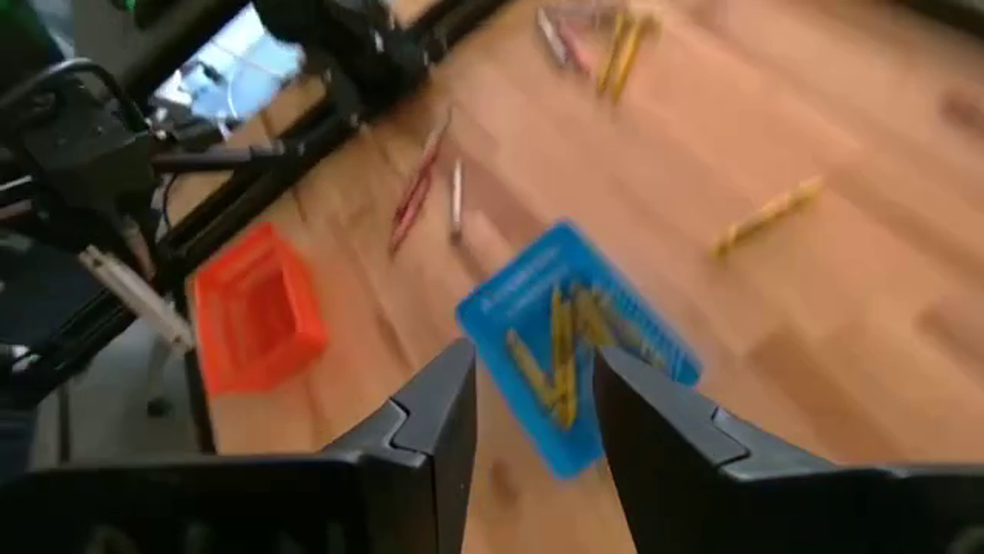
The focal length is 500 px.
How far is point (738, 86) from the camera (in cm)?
43.0
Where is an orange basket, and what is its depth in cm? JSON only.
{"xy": [262, 328], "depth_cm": 54.2}
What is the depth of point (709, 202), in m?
0.402
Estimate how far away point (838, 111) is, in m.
0.388
